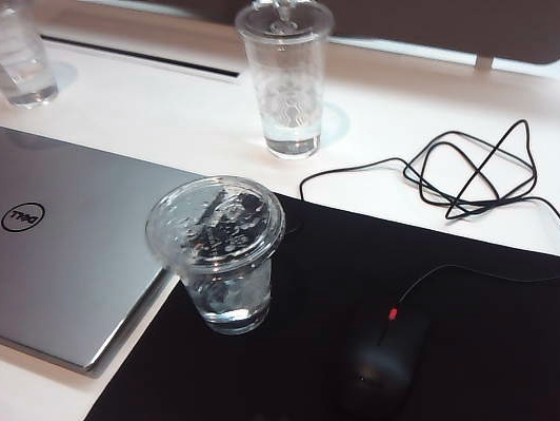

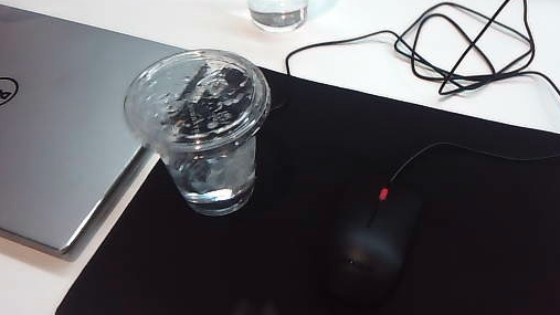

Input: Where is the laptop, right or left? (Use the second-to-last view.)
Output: left
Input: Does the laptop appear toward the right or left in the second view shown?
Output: left
